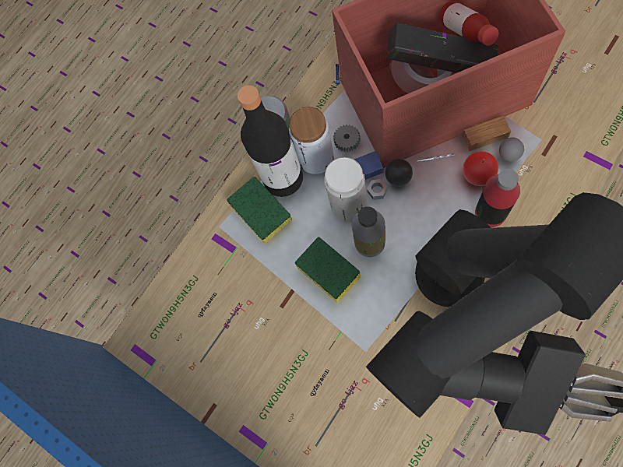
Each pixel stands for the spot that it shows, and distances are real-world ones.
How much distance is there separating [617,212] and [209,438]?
668 mm

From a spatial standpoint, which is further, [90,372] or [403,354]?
[90,372]

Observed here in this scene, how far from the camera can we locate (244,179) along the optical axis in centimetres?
112.6

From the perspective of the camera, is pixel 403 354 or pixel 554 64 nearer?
pixel 403 354

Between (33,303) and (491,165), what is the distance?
5.162ft

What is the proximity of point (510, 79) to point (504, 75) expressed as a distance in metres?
0.030

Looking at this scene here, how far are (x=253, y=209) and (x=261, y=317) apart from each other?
194 millimetres

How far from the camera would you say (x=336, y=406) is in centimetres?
98.1

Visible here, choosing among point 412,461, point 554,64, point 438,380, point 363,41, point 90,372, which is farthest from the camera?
point 554,64

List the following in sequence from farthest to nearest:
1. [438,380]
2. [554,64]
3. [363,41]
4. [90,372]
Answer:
[554,64], [363,41], [90,372], [438,380]

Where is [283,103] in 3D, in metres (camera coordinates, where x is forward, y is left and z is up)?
(1.040, 0.050, 0.229)

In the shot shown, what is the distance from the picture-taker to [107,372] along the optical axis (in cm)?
89.6

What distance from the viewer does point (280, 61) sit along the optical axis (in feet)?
6.929

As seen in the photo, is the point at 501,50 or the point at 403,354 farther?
the point at 501,50

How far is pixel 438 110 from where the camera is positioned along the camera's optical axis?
0.970 meters

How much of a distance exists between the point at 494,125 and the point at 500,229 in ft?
1.319

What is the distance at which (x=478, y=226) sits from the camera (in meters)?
0.852

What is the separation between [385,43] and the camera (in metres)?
1.087

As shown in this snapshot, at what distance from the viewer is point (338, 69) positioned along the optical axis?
1.166 m

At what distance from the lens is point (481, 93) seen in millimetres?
974

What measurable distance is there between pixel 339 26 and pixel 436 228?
1.251ft

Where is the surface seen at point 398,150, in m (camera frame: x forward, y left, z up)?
(1.051, -0.154, 0.147)

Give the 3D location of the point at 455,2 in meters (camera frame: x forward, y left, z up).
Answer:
(1.029, -0.250, 0.401)
